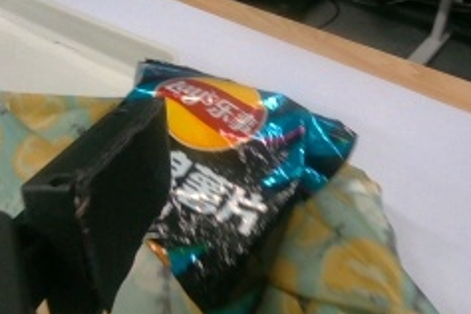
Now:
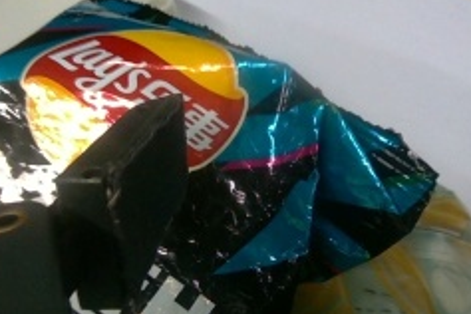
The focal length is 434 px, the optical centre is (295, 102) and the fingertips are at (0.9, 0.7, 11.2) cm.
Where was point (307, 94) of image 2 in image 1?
[295, 106]
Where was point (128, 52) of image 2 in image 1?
[203, 86]
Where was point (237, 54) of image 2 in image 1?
[257, 89]
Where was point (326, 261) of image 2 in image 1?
[306, 187]
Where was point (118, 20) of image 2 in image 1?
[182, 72]
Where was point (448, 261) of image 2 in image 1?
[360, 190]
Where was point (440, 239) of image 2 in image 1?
[357, 182]
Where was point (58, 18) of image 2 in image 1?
[144, 70]
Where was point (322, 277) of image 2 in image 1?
[302, 200]
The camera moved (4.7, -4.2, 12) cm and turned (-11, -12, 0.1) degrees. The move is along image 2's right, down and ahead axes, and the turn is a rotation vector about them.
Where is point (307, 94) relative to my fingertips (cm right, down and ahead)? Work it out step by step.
Same point in image 1: (295, 106)
Lens distortion: small
With the camera's turn undone = (295, 106) rotated by (11, 12, -0.1) degrees = (388, 21)
Shift in x = 388 - 307 = 81 px
Pixels from centre = 388 - 295 = 93 px
Depth = (focal length * move right - pixels from centre * move ahead) / shift = (434 * 4.7 - 93 * 12) / 81 = (2039.8 - 1116) / 81 = 923.8 / 81 = 11.4 cm
Right of the camera = (x - centre x) * depth / focal length = (307 - 295) * 11.4 / 434 = 0.3 cm
Down from the camera = (y - centre y) * depth / focal length = (94 - 102) * 11.4 / 434 = -0.2 cm
From the fingertips = (right, down, depth) - fingertips = (0.3, -0.2, 11.4) - (0.9, 0.7, 11.2) = (-0.6, -0.9, 0.2) cm
Is that point where the fingertips would close? yes
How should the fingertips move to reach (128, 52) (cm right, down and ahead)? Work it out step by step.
Same point in image 1: (203, 86)
Lens distortion: small
With the camera's turn undone = (203, 86) rotated by (11, 12, -0.1) degrees = (294, 2)
Shift in x = 294 - 128 = 166 px
Pixels from centre = 294 - 295 = -1 px
Depth = (focal length * move right - pixels from centre * move ahead) / shift = (434 * 4.7 - (-1) * 12) / 166 = (2039.8 - (-12)) / 166 = 2051.8 / 166 = 12.4 cm
Right of the camera = (x - centre x) * depth / focal length = (128 - 295) * 12.4 / 434 = -4.8 cm
Down from the camera = (y - centre y) * depth / focal length = (52 - 102) * 12.4 / 434 = -1.4 cm
From the fingertips = (right, down, depth) - fingertips = (-4.8, -1.4, 12.4) - (0.9, 0.7, 11.2) = (-5.7, -2.1, 1.2) cm
Is that point where the fingertips would close? no
